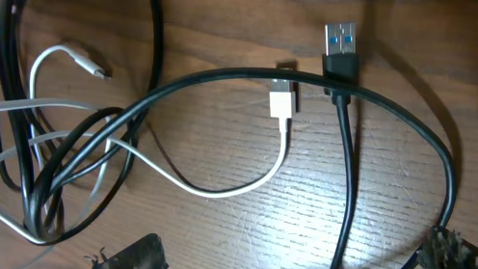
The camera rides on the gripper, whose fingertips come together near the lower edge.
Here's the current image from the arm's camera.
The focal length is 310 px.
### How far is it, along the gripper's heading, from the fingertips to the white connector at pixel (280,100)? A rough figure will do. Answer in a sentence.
The remaining forward travel before the fingers are even with the white connector at pixel (280,100) is 4 inches.

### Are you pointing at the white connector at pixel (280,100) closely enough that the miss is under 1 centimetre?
no

